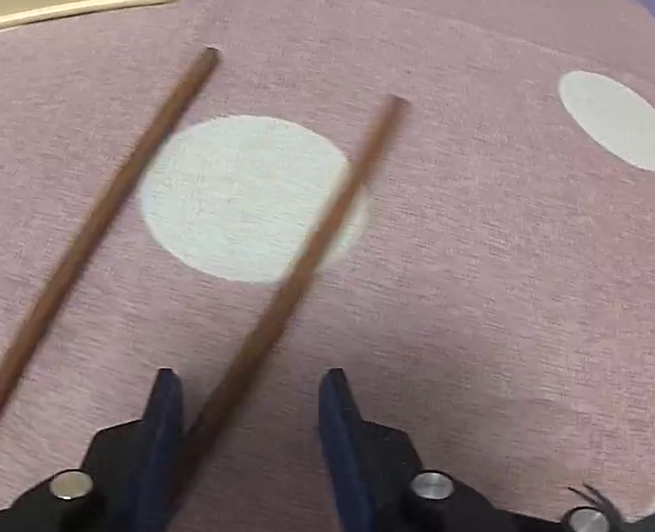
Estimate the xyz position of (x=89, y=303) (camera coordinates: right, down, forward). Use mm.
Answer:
(-63, 11, 133)

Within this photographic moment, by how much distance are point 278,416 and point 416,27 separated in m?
0.192

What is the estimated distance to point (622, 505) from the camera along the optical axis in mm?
123

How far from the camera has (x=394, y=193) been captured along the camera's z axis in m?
0.171

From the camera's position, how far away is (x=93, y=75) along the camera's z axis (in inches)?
7.27

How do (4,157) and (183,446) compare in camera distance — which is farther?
(4,157)

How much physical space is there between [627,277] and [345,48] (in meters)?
0.144

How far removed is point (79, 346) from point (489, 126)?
0.165m

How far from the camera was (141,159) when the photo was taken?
0.159m

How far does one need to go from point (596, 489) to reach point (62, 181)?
18.5 cm

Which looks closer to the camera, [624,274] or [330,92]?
[624,274]

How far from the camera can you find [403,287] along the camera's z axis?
0.151 m

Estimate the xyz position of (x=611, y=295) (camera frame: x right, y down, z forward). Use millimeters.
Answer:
(97, 10, 162)

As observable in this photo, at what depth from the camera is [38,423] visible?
0.369ft

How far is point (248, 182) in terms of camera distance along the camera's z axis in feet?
0.539

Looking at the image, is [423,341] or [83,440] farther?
[423,341]

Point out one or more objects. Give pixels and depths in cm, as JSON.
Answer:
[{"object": "pink dotted tablecloth", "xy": [511, 229], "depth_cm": 17.1}]

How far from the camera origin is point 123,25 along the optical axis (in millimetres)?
206
